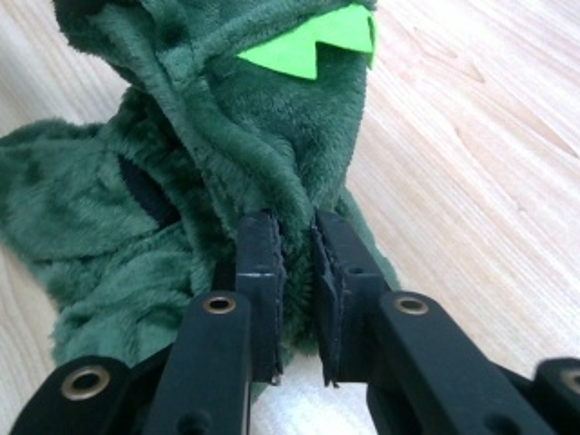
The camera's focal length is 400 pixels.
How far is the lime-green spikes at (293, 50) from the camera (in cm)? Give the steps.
Physical span ≈ 3.2 cm
Edges: (247, 61), (374, 32)
Span in pixels = sqrt((374 - 247)^2 + (61 - 32)^2) = 130 px
Depth = focal length * physical span / span in pixels = 400 * 3.2 / 130 = 9.8 cm
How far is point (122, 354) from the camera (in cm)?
10.7
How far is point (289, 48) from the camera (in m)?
0.095
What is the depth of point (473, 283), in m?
0.187
